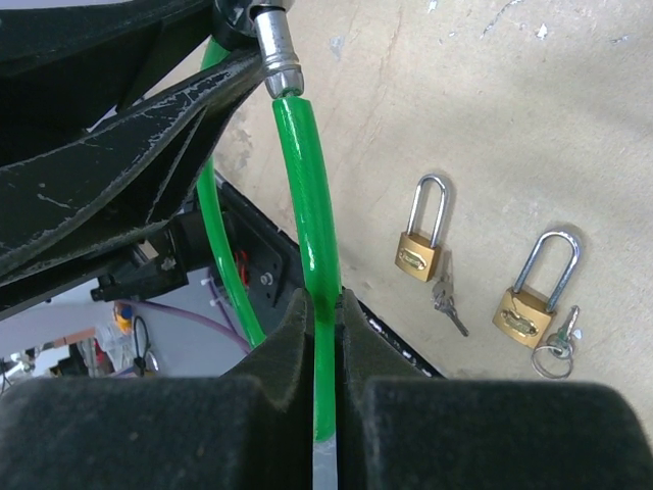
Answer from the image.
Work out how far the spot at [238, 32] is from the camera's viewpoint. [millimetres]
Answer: 140 mm
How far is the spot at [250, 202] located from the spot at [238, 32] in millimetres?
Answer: 341 mm
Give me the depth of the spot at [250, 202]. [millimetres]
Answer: 475 mm
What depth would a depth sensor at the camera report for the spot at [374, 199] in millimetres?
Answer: 339 mm
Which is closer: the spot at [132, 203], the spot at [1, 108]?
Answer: The spot at [1, 108]
